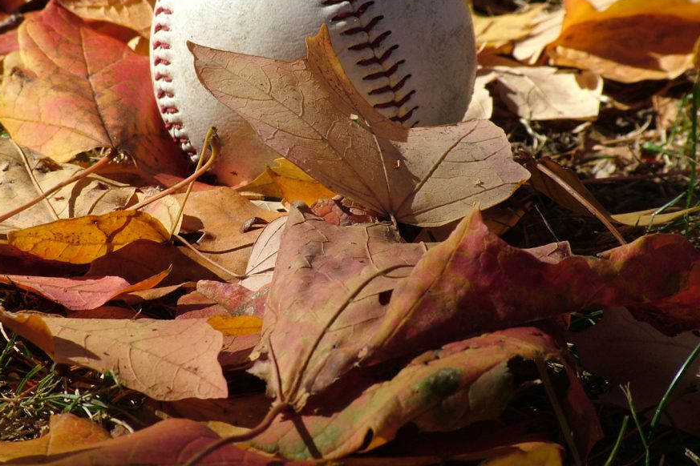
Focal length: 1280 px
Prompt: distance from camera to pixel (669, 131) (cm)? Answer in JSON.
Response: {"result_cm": 36.7}

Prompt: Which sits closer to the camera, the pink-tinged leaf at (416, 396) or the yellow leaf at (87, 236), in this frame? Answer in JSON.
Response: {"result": "pink-tinged leaf"}

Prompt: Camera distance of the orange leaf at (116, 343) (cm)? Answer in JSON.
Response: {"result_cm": 25.0}

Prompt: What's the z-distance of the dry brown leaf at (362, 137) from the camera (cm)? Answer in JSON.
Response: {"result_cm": 27.9}

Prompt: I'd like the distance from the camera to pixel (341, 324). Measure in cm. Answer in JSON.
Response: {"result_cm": 23.9}

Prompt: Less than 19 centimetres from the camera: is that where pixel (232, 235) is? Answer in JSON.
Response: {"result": false}

